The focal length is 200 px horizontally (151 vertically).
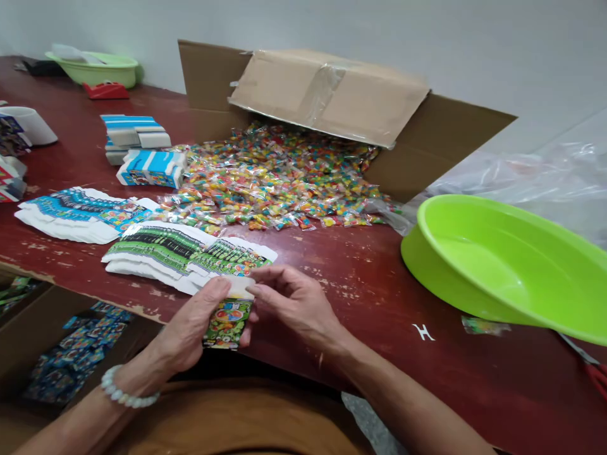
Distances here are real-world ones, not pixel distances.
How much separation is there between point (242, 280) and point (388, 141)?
1.495 feet

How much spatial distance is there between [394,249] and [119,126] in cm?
75.0

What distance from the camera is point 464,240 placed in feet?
1.848

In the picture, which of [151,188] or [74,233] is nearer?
[74,233]

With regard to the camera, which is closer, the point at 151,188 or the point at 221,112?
the point at 151,188

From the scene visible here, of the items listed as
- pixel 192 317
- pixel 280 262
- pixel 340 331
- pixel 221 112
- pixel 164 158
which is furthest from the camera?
pixel 221 112

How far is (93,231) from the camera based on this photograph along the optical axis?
0.302 m

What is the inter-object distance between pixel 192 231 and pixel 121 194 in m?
0.246

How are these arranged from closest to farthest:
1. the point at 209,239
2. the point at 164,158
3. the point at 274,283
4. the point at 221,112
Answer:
the point at 274,283, the point at 209,239, the point at 164,158, the point at 221,112

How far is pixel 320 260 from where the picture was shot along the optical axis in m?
0.427

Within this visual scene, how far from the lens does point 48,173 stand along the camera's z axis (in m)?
0.382

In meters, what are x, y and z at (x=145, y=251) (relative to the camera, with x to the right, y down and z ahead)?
(-0.264, 0.053, 0.292)

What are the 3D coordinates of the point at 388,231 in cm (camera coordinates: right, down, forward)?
(21.1, 1.2, 56.9)

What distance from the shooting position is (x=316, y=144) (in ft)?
1.968

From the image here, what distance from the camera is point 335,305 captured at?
14.52 inches

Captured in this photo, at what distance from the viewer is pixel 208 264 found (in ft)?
1.052

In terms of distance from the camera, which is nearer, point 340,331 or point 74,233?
point 340,331

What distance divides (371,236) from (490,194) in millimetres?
310

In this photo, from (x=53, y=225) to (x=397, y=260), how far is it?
69.2cm

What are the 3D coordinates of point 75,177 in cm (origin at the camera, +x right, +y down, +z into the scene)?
(-55.8, -16.1, 39.4)

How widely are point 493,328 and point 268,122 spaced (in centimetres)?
79.9

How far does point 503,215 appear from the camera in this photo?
1.822ft

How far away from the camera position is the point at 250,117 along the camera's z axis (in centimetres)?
57.6
